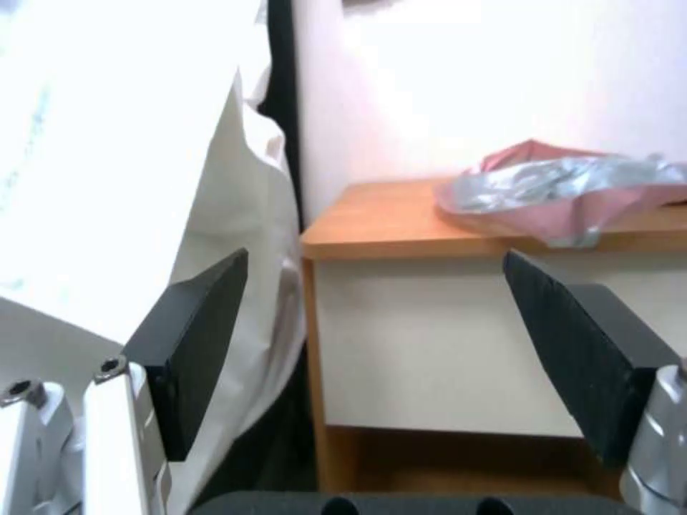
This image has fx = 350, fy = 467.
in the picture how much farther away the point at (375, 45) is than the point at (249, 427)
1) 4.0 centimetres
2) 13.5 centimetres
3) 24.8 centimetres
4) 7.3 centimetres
3) 24.8 centimetres

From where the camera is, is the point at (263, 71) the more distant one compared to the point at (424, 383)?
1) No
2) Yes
2) Yes

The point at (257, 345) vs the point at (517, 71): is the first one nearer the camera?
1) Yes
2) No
1) Yes

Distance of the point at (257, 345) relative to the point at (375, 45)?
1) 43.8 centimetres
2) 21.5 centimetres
1) 43.8 centimetres

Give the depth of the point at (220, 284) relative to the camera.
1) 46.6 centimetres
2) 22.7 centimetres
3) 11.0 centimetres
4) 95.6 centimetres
3) 11.0 centimetres

